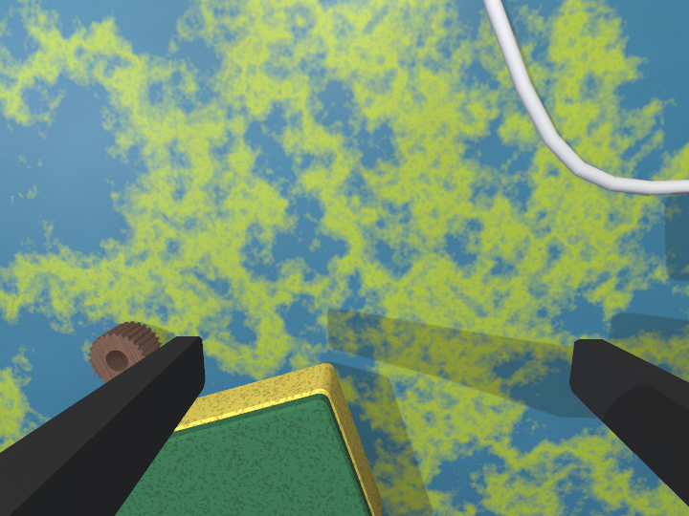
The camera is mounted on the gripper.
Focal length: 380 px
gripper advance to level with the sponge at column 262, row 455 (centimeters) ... 1.7
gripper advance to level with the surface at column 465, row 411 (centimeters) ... 4.4
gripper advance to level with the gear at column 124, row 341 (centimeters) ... 3.5
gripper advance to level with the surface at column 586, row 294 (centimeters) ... 4.1
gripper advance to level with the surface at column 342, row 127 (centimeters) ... 4.2
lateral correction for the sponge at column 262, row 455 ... left
